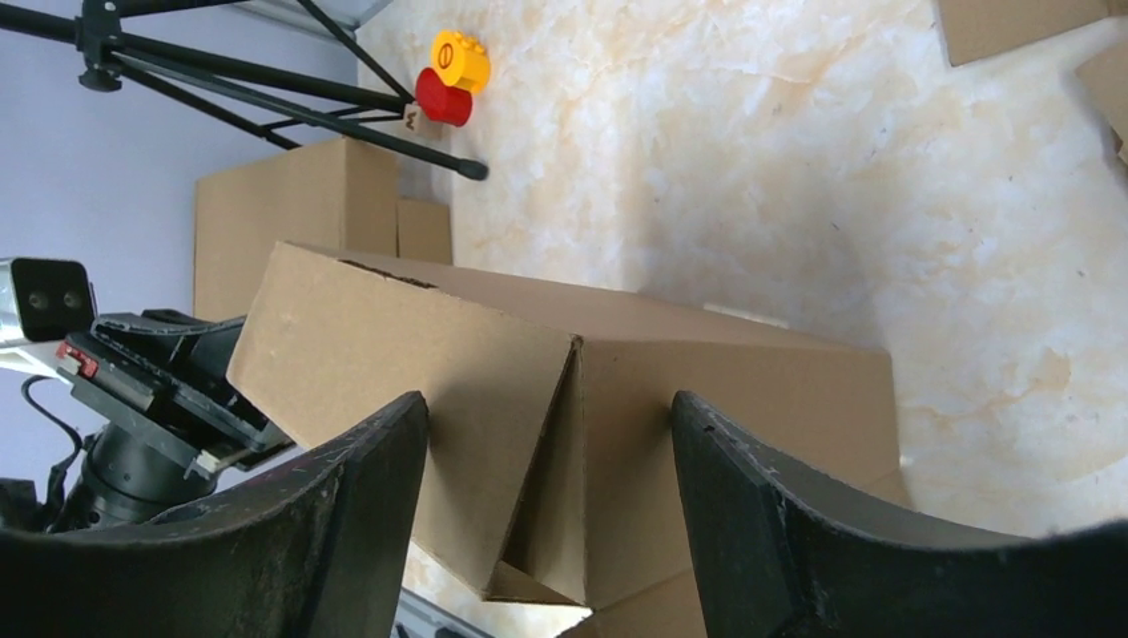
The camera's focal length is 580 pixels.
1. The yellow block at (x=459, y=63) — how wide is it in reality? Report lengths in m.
~0.060 meters
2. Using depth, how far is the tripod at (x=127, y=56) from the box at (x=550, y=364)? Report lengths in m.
~0.517 meters
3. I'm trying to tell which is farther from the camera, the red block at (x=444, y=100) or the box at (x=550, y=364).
the red block
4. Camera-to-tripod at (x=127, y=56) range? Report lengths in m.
~0.448 meters
